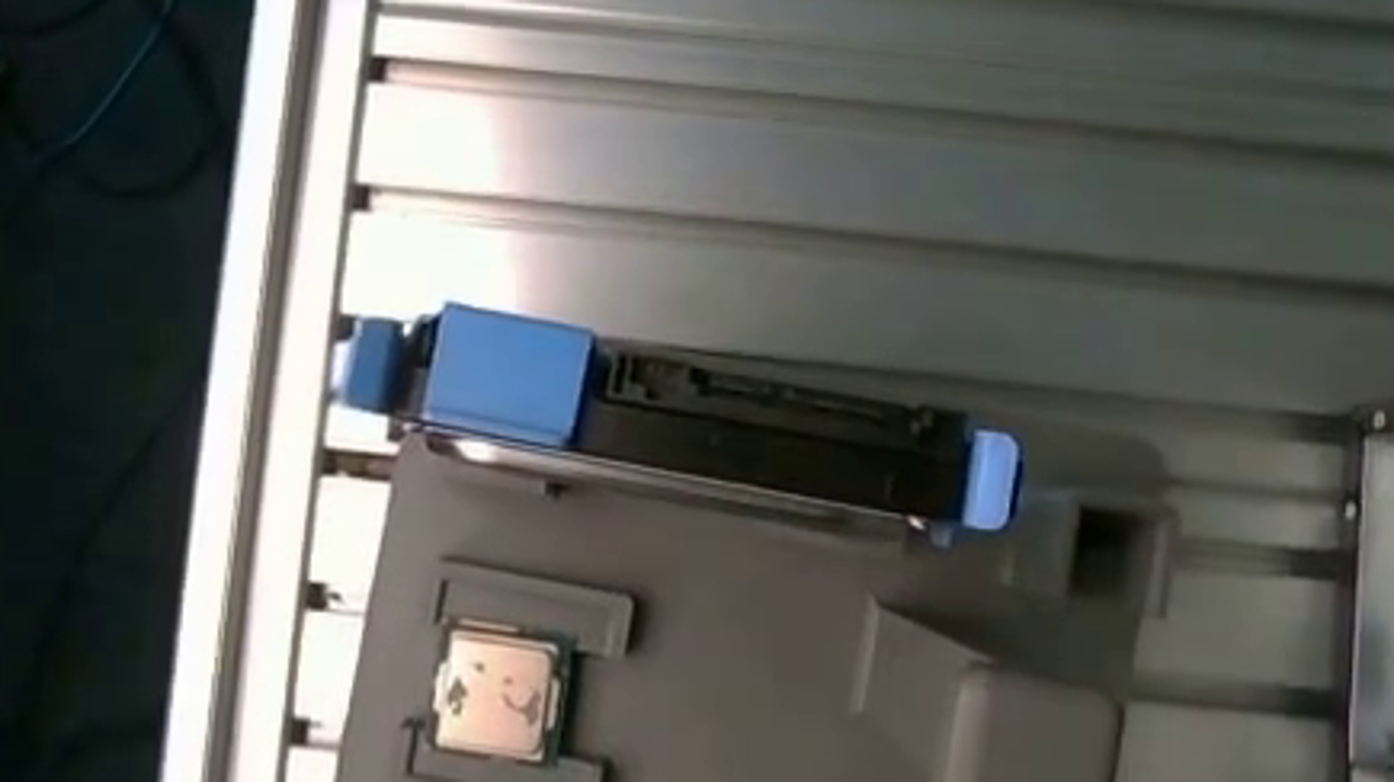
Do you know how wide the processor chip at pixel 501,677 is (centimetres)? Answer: 3.4 cm.
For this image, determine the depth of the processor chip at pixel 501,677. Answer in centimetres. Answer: 35.0 cm.
